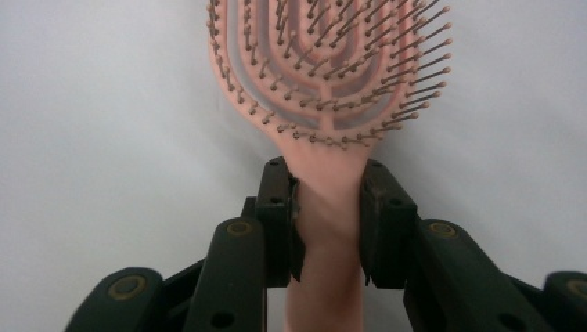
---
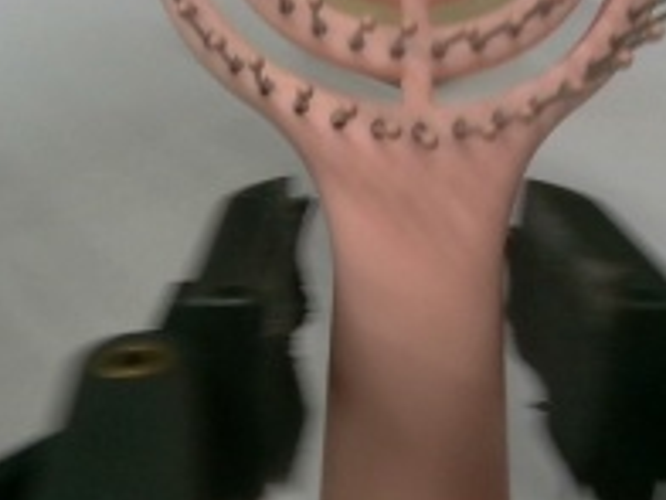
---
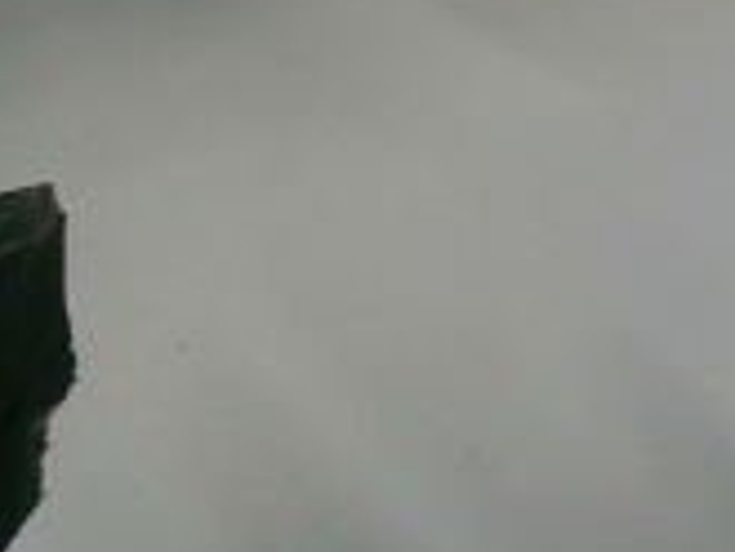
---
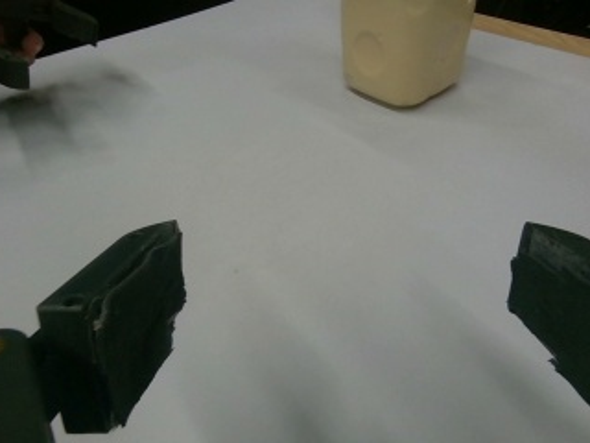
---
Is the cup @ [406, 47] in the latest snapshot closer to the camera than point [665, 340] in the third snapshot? no
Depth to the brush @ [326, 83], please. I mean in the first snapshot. approximately 8.2 centimeters
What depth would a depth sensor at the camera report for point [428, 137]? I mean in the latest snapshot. approximately 29.1 centimeters
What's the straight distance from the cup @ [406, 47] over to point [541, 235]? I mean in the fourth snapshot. approximately 23.8 centimeters
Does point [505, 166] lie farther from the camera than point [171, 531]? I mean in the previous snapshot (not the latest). yes
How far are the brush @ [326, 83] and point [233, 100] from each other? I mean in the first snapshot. approximately 2.6 centimeters
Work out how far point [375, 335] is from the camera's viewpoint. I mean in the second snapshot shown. approximately 8.9 centimeters
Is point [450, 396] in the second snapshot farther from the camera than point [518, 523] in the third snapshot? no
